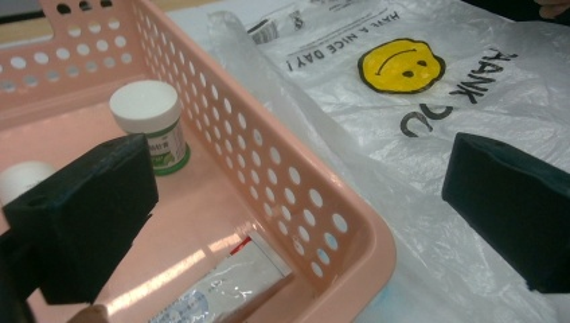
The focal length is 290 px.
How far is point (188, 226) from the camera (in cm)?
18.8
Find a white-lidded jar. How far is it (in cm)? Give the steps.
Position in the image: (145, 102)
Endpoints: (129, 84), (186, 160)
Size in the image = sqrt((186 - 129)**2 + (160 - 84)**2) = 95 px
Real size ~ 6.4 cm
Depth = focal length * real size / size in the image = 290 * 6.4 / 95 = 19.5 cm
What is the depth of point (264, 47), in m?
0.340
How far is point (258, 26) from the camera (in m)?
0.343
